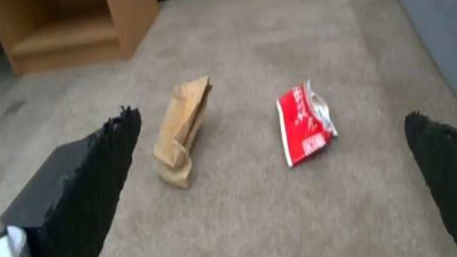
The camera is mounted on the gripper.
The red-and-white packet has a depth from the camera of 23.9 inches.
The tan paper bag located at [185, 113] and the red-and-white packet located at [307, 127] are 9.1 inches apart.
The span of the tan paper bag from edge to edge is 2.5 inches.
